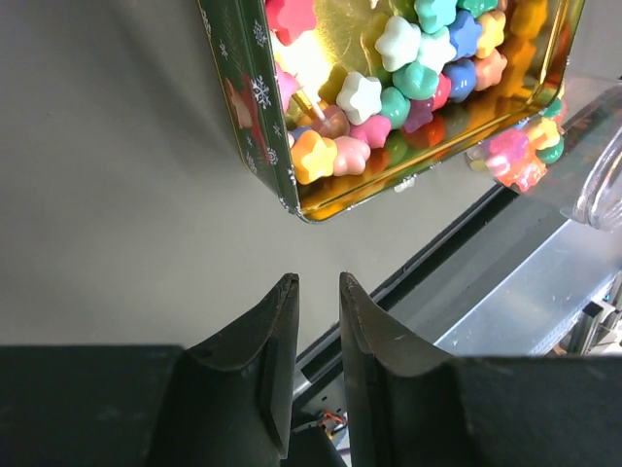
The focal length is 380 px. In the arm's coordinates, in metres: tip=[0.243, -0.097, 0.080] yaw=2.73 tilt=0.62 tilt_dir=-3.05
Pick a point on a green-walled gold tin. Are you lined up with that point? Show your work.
Green-walled gold tin: pixel (540, 26)
Spot straight below the gripper: (246, 204)
Error right in the picture: about 0.160 m
Error up in the picture: about 0.078 m
Picture right, in the arm's axes = (cos(yaw), sin(yaw)) = (cos(2.73), sin(2.73)) = (-0.916, 0.400)
Picture up, in the arm's axes = (-sin(yaw), cos(yaw)) = (-0.400, -0.916)
Move = error right * picture right + error up * picture up = 0.160 * (-0.916, 0.400) + 0.078 * (-0.400, -0.916) = (-0.178, -0.007) m
Goal = tip + move = (0.243, -0.097) + (-0.178, -0.007) = (0.065, -0.104) m
Length of the move = sqrt((-0.178)^2 + (-0.007)^2) = 0.178 m
Lined up (within 0.02 m)? 0.178 >= 0.02, so no
